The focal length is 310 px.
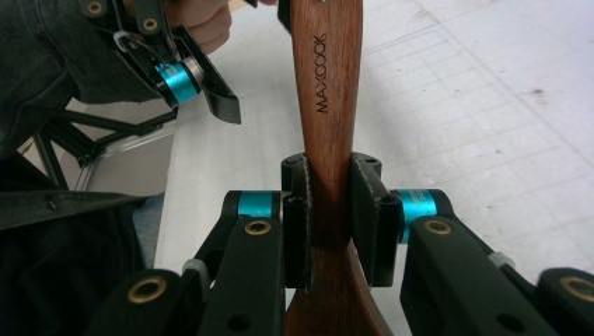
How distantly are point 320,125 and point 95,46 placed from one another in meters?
0.237

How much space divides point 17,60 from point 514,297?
1.089 feet

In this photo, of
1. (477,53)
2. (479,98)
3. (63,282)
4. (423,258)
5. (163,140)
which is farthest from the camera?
(163,140)

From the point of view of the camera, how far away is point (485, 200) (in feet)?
0.506

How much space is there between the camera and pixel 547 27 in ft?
0.698

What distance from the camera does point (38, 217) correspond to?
28.7 cm

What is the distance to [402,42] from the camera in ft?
0.827

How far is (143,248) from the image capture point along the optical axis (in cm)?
28.5

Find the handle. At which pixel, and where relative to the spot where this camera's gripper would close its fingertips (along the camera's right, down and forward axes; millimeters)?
(327, 105), offset (-1, -24, -27)

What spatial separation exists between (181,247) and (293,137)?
0.107 metres

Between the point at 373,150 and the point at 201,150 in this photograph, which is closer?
the point at 373,150

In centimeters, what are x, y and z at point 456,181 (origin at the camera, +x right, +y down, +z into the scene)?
(8.6, 0.8, 16.5)

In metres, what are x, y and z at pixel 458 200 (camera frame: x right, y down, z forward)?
(0.084, 0.018, 0.159)

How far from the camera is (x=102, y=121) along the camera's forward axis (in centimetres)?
144.0

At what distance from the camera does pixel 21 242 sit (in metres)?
0.263

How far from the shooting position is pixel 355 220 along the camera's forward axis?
0.092m

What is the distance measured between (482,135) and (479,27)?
0.111 meters

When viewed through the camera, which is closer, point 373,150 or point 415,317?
point 415,317
